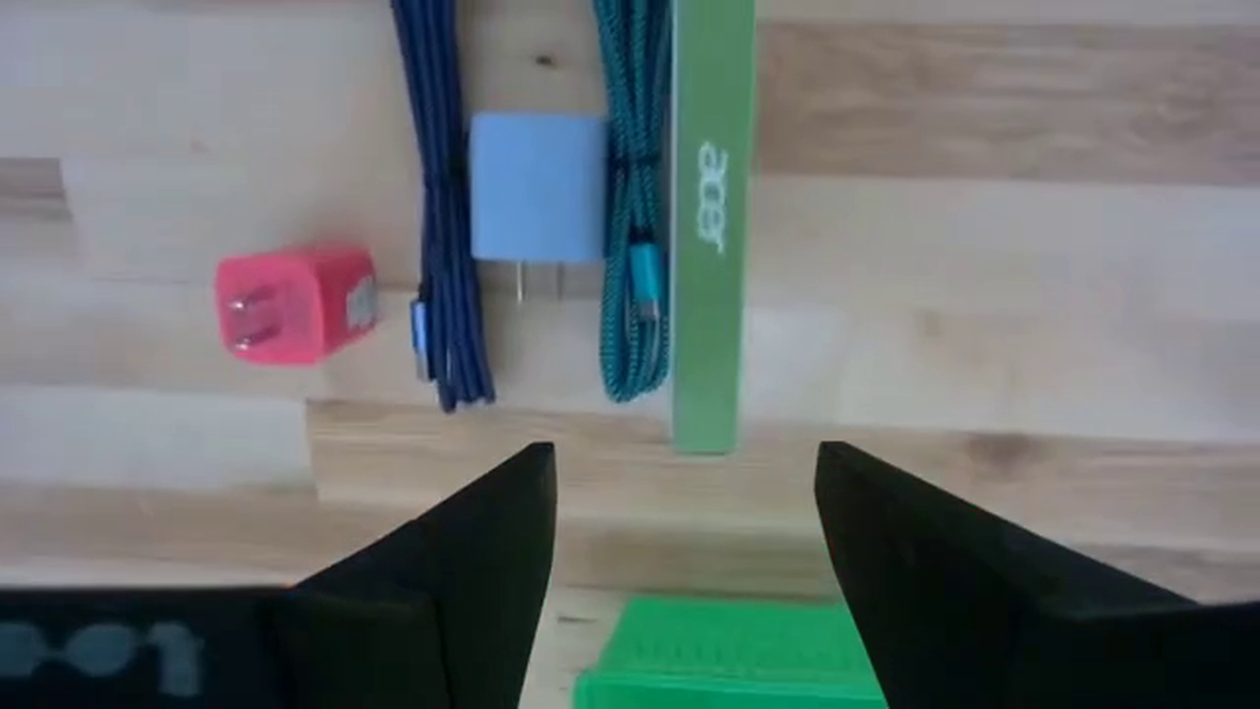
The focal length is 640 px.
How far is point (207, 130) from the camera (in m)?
0.220
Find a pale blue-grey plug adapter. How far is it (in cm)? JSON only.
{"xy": [532, 188], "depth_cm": 19.1}
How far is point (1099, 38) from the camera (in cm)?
19.2
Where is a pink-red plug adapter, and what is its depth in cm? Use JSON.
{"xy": [296, 306], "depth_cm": 19.5}
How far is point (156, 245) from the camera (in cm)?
23.4
